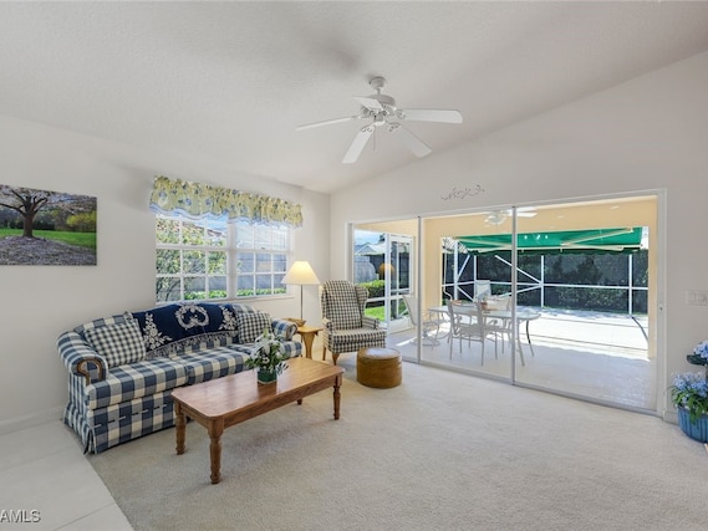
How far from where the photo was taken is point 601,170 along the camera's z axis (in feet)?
10.7

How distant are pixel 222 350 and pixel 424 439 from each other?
217cm

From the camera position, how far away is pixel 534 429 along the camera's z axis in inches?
109

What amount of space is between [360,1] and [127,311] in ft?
11.1

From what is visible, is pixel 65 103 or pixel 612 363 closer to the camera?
pixel 65 103

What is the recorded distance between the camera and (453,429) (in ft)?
9.00

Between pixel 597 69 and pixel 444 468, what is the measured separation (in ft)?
11.3

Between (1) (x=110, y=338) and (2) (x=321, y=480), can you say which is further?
(1) (x=110, y=338)

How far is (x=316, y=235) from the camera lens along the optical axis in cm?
538

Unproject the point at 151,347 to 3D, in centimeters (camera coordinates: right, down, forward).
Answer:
(-194, 78, 319)

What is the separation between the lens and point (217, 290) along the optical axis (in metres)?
4.18

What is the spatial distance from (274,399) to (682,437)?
10.4 feet

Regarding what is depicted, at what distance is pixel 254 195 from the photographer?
4.33 meters

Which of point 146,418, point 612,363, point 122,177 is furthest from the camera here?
point 612,363

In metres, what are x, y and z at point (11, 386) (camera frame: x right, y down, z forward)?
(-2.80, 0.99, 2.72)

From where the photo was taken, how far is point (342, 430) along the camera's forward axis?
2.71m

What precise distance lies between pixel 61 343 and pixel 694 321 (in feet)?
17.3

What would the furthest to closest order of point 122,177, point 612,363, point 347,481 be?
point 612,363 > point 122,177 > point 347,481

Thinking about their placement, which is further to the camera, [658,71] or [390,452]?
[658,71]

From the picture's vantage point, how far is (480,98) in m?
3.20

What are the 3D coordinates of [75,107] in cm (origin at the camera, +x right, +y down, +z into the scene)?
(-225, -127, 269)

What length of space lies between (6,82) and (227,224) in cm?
222

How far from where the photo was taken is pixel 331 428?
9.04 feet
